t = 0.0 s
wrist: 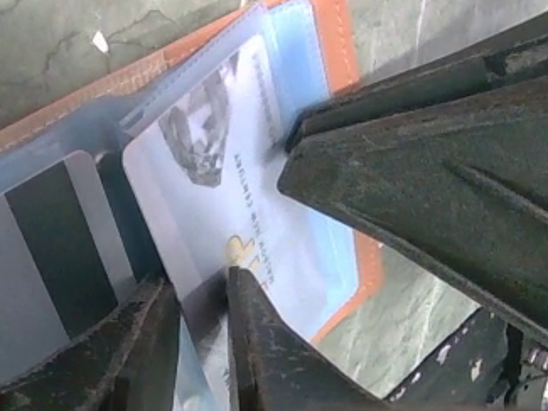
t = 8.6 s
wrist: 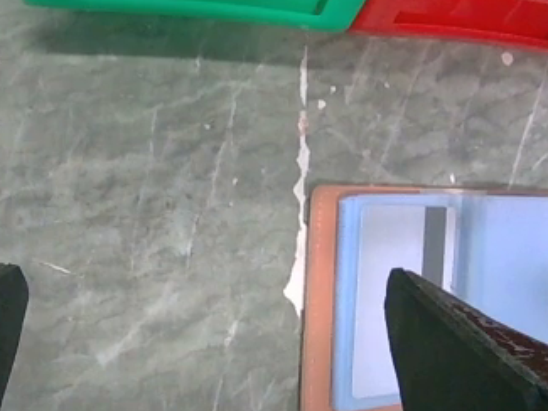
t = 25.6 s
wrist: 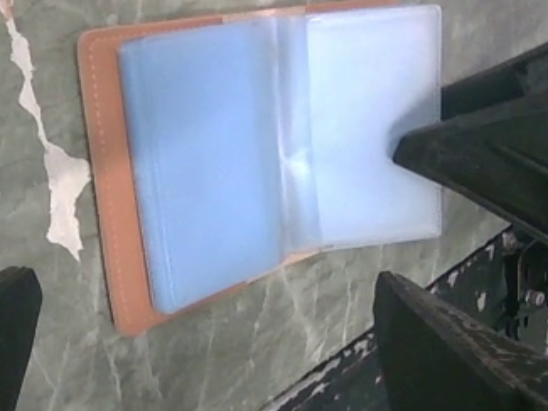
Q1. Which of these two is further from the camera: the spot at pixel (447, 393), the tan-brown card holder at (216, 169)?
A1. The tan-brown card holder at (216, 169).

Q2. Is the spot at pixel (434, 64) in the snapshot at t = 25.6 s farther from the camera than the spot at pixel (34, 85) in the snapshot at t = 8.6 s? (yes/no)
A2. Yes.

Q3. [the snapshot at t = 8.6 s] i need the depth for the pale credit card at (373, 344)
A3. 297 mm.

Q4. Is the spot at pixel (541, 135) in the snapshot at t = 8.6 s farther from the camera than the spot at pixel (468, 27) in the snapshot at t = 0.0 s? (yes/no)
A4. Yes.

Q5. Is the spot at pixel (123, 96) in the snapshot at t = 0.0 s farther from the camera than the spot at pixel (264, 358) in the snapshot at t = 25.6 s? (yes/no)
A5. No.

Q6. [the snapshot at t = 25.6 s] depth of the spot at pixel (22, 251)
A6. 202 mm.

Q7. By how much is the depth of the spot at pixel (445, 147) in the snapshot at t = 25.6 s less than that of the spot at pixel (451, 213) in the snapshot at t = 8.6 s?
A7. 58 mm.

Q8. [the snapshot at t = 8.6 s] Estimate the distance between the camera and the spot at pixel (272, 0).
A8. 233 mm.

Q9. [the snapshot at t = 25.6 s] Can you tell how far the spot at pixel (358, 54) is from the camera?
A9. 260 mm.

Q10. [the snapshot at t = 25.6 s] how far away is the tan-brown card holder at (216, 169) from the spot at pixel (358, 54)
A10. 74 mm.

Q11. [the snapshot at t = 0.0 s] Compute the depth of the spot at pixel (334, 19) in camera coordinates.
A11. 175 mm.

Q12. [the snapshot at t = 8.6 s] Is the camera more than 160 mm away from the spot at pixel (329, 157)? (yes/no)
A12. Yes.

